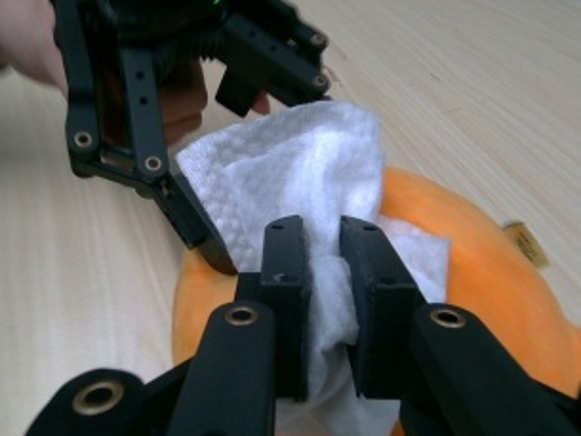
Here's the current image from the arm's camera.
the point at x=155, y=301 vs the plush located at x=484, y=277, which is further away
point at x=155, y=301
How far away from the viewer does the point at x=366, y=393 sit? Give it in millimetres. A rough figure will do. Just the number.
78
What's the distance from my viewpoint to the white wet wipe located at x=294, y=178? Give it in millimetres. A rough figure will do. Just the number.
120
